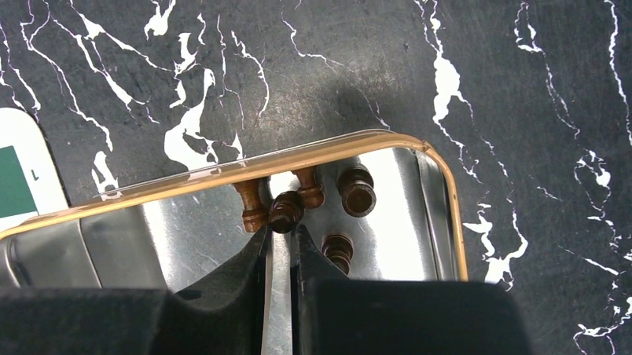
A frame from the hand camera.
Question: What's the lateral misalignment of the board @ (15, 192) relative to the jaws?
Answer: left: 15.1 centimetres

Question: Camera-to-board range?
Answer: 18.9 centimetres

